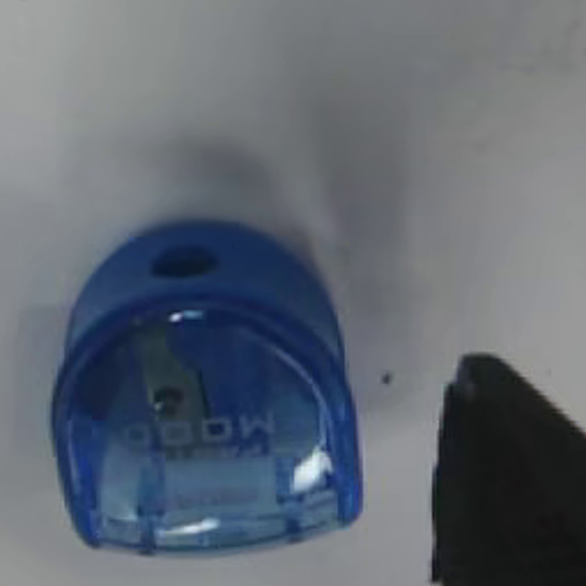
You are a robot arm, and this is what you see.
(1) Could a parallel gripper set to 8 centimeters close around the blue pencil sharpener? Reply YES or NO.
Solution: YES
(2) Give me the range from the camera to the blue pencil sharpener. A rough figure will do.
Solution: Looks like 13 centimeters.
